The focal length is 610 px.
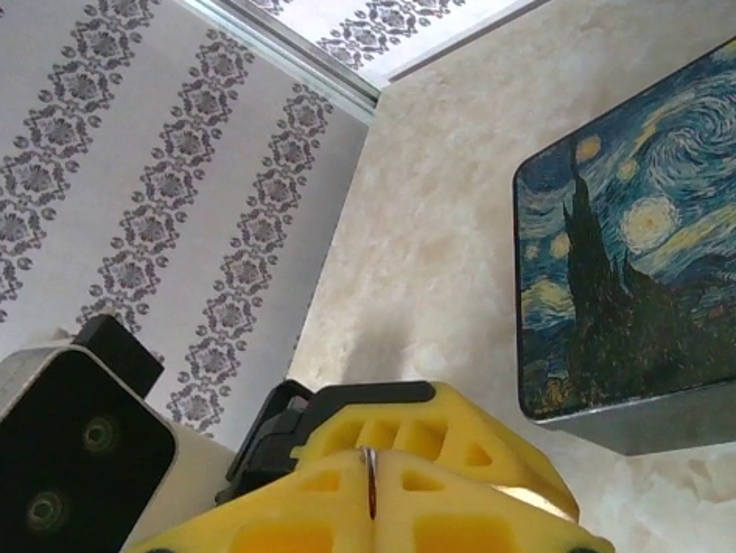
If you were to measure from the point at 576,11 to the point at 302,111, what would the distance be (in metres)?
0.41

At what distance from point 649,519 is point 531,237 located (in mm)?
170

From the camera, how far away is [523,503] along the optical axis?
0.07 m

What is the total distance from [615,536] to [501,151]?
34.5cm

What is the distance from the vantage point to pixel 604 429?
0.32m

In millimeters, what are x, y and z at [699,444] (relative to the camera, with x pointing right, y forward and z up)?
(177, 328, -90)

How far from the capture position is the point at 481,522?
7.2 centimetres

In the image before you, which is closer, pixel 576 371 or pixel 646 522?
pixel 576 371

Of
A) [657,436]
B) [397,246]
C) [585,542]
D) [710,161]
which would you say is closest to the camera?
[585,542]

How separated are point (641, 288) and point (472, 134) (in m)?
0.36

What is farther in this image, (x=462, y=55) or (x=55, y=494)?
(x=462, y=55)

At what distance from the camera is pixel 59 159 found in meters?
0.67

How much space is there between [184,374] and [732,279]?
2.031 ft

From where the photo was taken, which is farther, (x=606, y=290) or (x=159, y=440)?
(x=606, y=290)

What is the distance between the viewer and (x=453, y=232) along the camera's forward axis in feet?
1.92

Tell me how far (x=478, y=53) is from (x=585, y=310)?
0.45 metres

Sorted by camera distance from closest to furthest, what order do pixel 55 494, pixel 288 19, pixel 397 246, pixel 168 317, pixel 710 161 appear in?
pixel 55 494 → pixel 710 161 → pixel 397 246 → pixel 168 317 → pixel 288 19

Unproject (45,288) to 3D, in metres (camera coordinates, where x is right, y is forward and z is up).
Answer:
(-0.351, 0.659, -0.013)

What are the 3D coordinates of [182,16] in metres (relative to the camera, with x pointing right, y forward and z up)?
(-0.236, 0.755, 0.331)

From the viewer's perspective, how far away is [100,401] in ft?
0.48

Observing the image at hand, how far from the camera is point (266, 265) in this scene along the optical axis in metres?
0.81

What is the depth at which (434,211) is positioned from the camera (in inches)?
24.57

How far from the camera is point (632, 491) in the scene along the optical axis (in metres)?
0.35
